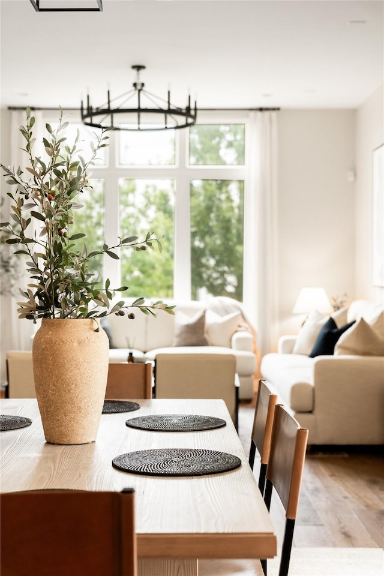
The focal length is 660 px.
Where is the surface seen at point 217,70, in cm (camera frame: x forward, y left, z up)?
(597, -23, 198)

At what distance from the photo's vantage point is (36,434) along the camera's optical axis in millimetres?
1945

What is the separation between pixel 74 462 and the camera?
5.32ft

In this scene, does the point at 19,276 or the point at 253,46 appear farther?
the point at 19,276

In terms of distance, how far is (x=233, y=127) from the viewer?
7.64m

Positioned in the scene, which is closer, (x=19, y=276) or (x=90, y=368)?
(x=90, y=368)

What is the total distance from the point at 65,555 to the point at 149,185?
6909 millimetres

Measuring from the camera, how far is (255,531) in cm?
117

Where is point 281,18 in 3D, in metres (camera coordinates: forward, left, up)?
(4.71, -0.64, 1.93)

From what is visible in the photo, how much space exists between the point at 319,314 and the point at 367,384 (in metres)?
1.88

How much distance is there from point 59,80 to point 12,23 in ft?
5.09

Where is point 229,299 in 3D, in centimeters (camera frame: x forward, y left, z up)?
(749, -43, -13)

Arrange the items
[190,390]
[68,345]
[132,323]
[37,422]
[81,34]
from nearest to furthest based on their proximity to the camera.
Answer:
[68,345], [37,422], [190,390], [81,34], [132,323]

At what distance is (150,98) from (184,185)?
53.3 inches

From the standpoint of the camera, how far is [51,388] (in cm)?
180

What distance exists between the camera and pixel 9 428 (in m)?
2.00

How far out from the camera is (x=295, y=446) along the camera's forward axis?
1.52 metres

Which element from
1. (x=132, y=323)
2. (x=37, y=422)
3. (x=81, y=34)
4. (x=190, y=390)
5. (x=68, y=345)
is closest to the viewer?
(x=68, y=345)

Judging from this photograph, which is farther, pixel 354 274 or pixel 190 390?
pixel 354 274

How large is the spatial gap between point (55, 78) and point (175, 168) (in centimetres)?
188

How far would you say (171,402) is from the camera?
2.51 m

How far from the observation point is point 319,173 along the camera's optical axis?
7.54 m

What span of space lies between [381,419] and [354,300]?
9.43 ft
